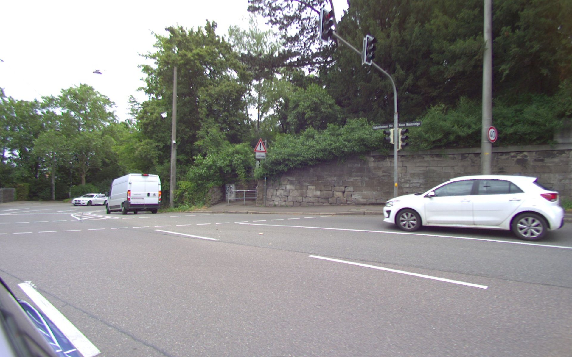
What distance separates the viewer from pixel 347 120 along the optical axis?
1670 cm

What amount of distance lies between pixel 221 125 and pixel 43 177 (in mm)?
37162

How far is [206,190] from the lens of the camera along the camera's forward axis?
62.7 ft

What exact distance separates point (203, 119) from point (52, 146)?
29.4 metres

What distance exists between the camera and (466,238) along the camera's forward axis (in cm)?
717

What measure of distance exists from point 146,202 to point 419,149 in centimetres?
1520

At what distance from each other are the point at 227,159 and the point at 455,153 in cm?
1288

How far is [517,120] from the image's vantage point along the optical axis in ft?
38.7

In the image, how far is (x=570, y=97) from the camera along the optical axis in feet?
33.5

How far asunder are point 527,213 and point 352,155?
8.22m

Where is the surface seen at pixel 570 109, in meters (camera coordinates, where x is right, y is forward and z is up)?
(10.54, 10.84, 2.40)

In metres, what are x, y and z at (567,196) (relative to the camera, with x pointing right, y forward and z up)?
(6.00, 6.24, -0.39)

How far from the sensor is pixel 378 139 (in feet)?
44.3

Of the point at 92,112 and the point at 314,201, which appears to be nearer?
the point at 314,201

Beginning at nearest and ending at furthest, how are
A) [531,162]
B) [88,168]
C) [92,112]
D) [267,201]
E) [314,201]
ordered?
[531,162] < [314,201] < [267,201] < [92,112] < [88,168]

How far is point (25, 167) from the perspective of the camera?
41.3 metres

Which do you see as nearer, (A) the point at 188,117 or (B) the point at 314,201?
(B) the point at 314,201

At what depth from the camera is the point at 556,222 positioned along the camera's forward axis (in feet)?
20.8

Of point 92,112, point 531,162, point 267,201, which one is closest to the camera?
point 531,162

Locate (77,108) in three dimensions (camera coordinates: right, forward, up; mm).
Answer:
(-28768, 41814, 9463)

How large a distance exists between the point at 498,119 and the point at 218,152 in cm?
1551

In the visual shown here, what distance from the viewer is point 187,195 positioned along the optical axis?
66.4 ft

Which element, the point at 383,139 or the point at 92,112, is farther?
the point at 92,112
